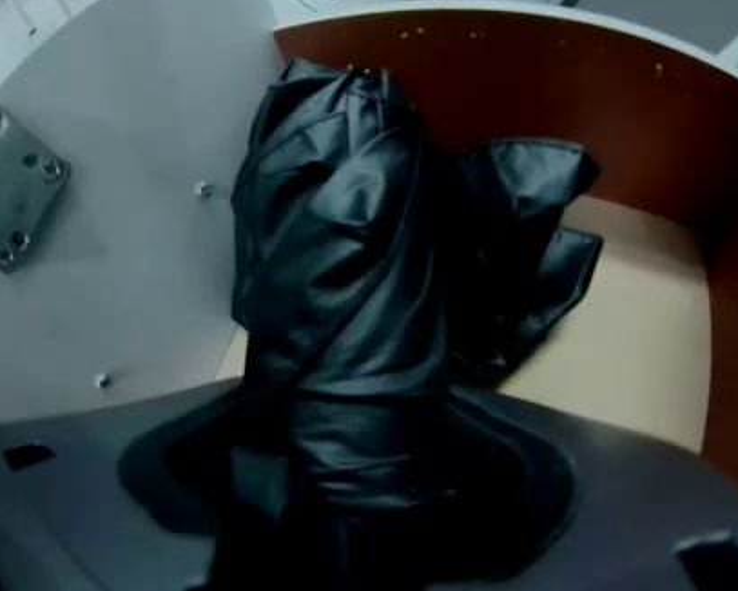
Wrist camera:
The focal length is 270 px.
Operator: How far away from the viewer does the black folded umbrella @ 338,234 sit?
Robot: Approx. 8.6 cm.
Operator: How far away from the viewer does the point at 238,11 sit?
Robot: Approx. 7.9 cm.
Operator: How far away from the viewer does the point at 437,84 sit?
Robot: Approx. 10.5 cm.
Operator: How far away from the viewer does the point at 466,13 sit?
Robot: Approx. 7.1 cm.
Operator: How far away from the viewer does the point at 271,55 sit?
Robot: Approx. 10.7 cm.
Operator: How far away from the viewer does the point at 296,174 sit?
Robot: Approx. 9.0 cm.
